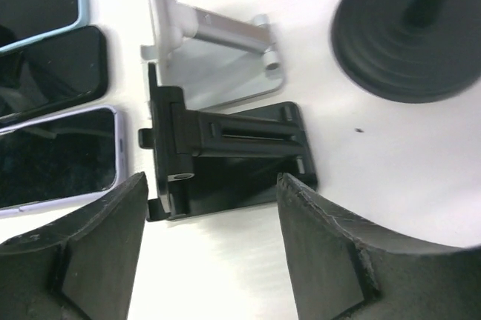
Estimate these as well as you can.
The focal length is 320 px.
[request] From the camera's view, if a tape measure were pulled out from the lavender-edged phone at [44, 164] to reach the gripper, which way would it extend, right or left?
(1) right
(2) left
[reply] 1
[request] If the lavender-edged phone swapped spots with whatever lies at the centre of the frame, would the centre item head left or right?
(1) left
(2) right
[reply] 1
